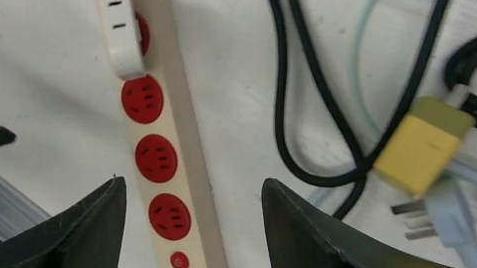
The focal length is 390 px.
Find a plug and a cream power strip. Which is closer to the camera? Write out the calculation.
Plug: at (429, 135), depth ≈ 18.5 cm
Cream power strip: at (172, 128), depth ≈ 27.5 cm
Compare the depths: 18.5 < 27.5
Closer to the camera: plug
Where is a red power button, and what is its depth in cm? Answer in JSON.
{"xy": [179, 260], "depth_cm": 29.4}
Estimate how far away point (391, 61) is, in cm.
22.7
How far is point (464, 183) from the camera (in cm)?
22.1
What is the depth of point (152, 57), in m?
0.269
